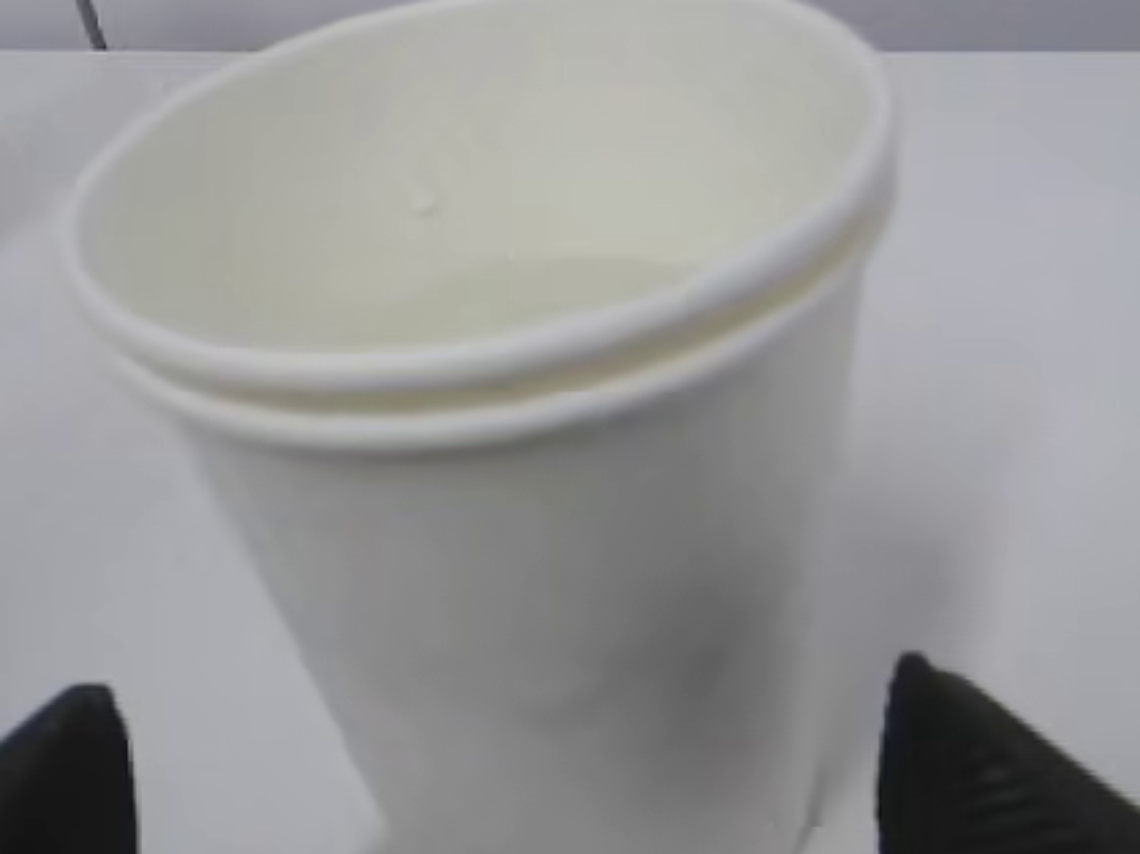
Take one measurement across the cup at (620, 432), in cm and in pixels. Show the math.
Physical size ≈ 11.0 cm
Opposite edges: (384, 12), (826, 799)
Size in pixels = sqrt((826 - 384)^2 + (799 - 12)^2) = 903 px
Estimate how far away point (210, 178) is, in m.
0.146
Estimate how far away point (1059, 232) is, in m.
0.270
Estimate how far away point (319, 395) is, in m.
0.101
